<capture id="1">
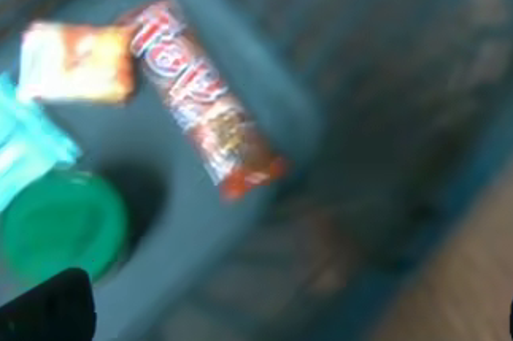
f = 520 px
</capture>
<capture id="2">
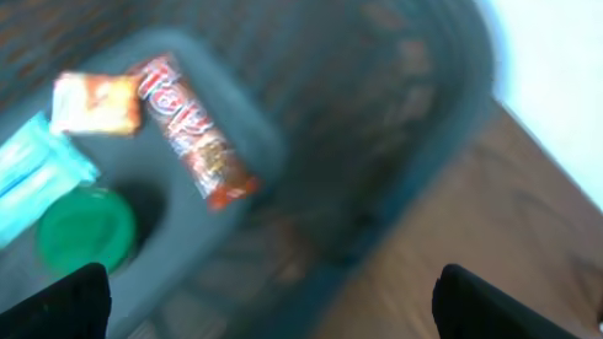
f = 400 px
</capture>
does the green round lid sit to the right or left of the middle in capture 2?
left
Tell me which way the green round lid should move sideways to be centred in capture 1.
right
